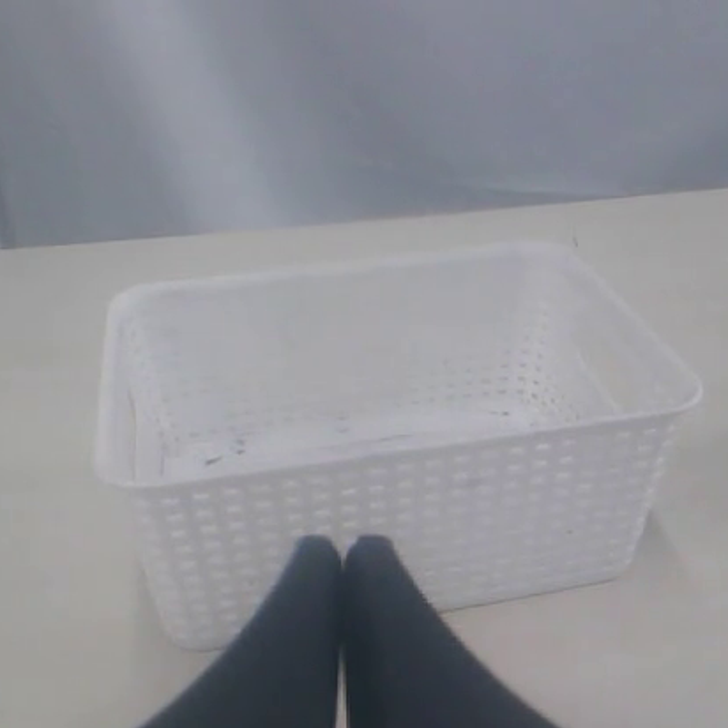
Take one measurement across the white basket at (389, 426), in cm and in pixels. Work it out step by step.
Real size ≈ 20.4 cm
Edge pixels: (100, 477), (697, 403)
Apparent size = √((697 - 100)² + (477 - 403)²) = 602 px
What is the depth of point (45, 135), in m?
0.74
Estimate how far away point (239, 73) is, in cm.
71.4
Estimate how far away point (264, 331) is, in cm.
42.0
